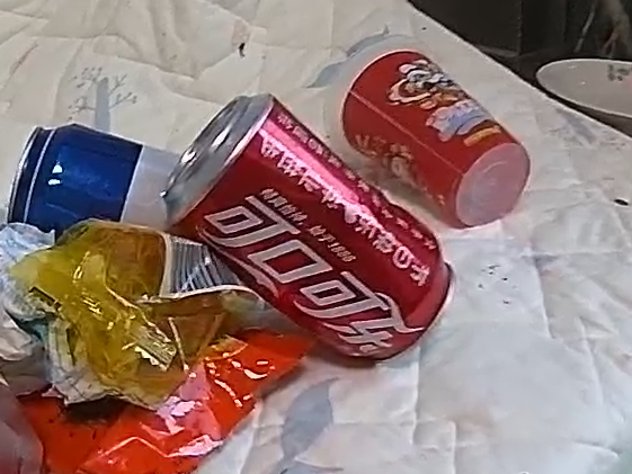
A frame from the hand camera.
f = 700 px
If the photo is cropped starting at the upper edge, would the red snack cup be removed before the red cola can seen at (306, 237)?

yes

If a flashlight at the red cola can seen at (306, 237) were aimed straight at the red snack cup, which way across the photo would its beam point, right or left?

right

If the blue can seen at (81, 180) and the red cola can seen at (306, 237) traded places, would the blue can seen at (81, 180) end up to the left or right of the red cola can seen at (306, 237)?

right

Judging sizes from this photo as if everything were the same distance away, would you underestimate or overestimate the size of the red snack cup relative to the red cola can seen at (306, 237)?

underestimate

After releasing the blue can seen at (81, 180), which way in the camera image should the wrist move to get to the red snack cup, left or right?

right

